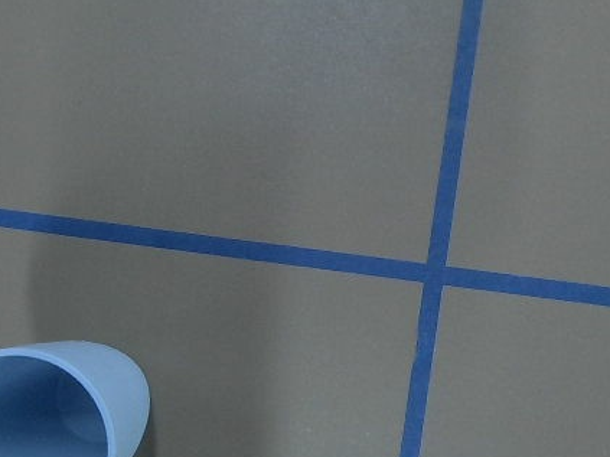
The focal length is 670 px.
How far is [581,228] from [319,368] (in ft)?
0.512

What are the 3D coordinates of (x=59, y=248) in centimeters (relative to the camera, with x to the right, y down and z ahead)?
(-13.5, 1.1, 36.0)

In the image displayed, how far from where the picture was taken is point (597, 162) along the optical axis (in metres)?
0.359

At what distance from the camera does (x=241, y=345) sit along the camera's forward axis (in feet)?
1.169

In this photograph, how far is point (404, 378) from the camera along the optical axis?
0.355 metres

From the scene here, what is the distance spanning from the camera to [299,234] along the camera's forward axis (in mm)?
359

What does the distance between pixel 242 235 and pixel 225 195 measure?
24mm

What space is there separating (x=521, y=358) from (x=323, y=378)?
4.11 inches

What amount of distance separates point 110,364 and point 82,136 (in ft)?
0.427

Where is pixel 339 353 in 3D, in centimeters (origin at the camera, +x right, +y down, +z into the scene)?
(1.9, 6.7, 35.6)

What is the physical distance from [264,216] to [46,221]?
120mm

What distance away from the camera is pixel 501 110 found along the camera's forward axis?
1.184 ft

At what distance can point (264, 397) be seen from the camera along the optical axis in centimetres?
35.5

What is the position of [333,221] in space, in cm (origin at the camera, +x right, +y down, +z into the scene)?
(1.5, -0.4, 35.9)

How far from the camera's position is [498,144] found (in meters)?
0.360

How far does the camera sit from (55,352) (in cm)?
27.0

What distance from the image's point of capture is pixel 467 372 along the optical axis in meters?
0.354

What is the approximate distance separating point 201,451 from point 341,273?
0.124m
